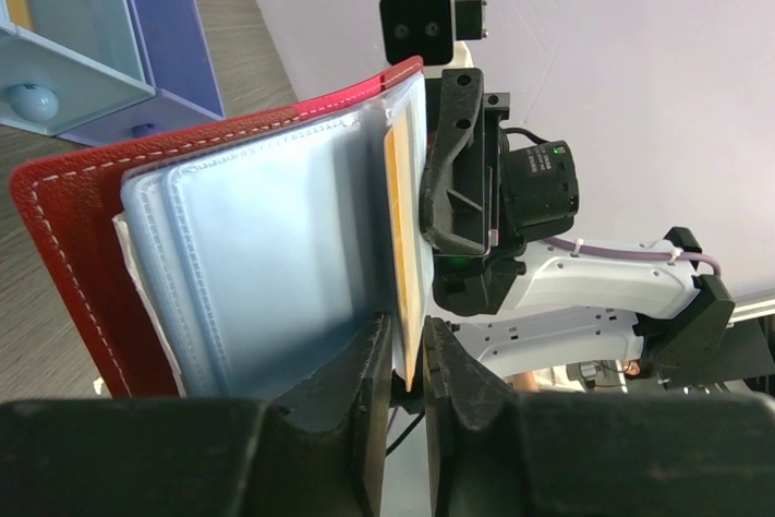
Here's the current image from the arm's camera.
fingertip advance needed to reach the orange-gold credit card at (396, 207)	1.3 centimetres
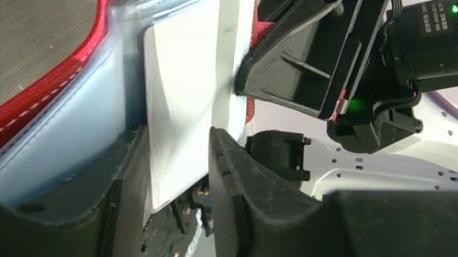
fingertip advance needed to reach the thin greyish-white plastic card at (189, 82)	1.1 centimetres
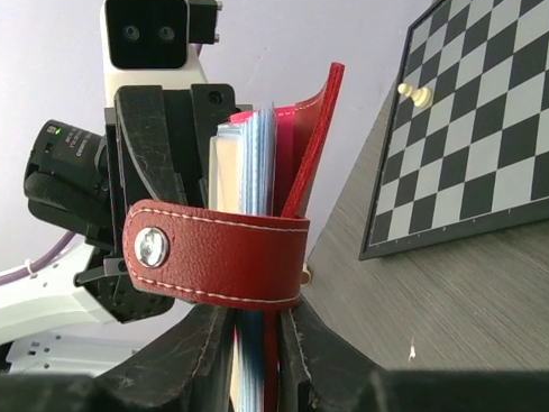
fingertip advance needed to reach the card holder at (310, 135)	2.0 centimetres
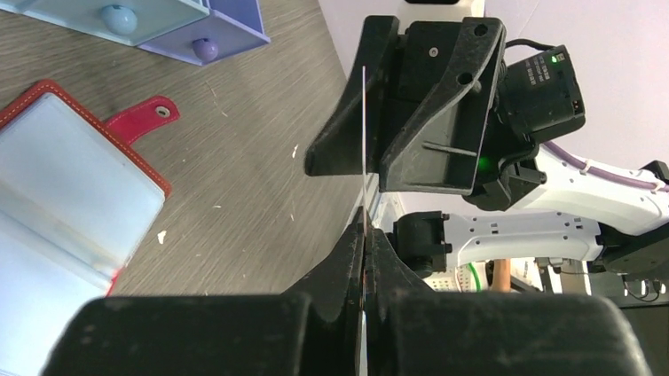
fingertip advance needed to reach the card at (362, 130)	7.8 centimetres
